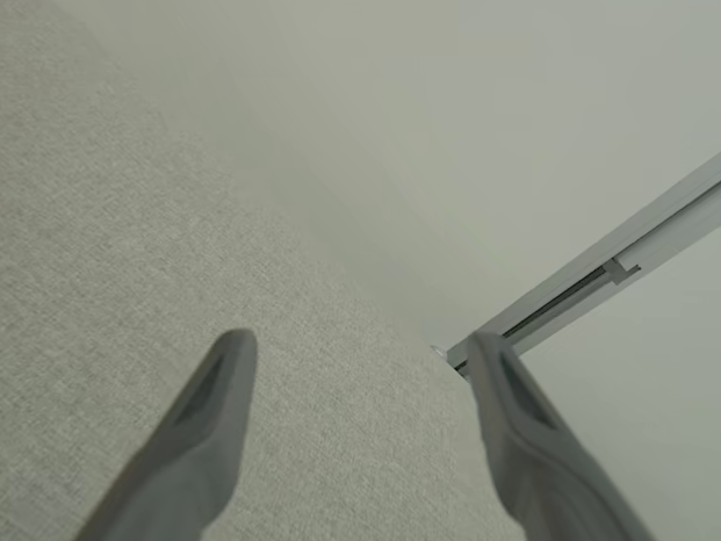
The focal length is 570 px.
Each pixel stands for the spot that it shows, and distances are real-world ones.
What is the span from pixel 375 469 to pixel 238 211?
0.18 metres

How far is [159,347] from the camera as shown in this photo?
23.9cm

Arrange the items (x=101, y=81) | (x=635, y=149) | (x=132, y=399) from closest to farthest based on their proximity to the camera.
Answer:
(x=132, y=399), (x=101, y=81), (x=635, y=149)

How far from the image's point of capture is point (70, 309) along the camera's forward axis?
222 mm

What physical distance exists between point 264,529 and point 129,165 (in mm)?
208

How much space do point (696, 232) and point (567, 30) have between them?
28.5 cm

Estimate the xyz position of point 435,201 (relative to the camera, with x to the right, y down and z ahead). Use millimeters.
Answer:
(92, -83, 697)

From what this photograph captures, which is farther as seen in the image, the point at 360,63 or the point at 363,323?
the point at 360,63

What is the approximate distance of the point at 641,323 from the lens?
2.371 feet

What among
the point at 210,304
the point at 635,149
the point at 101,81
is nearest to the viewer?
the point at 210,304

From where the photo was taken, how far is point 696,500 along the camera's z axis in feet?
2.63

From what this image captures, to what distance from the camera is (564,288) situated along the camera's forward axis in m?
0.72

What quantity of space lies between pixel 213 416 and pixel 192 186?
28.8 centimetres

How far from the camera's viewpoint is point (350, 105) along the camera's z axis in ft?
2.19

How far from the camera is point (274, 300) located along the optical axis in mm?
323

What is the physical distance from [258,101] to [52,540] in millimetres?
590

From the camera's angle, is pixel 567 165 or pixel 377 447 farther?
pixel 567 165

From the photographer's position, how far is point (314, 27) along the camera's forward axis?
0.64 meters

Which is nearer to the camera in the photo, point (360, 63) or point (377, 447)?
point (377, 447)

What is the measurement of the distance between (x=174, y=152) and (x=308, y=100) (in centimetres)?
33.5

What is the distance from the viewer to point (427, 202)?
700 mm

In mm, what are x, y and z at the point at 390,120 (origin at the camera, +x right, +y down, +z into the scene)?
(35, -173, 669)

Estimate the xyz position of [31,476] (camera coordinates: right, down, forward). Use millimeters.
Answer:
(-101, 63, 172)
